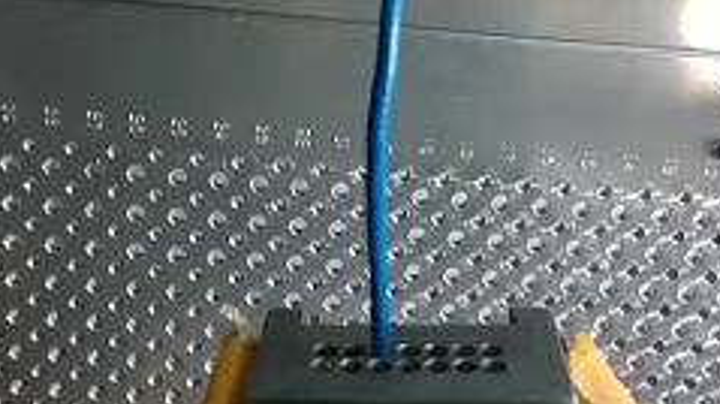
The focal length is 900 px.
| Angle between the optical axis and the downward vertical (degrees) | 16 |
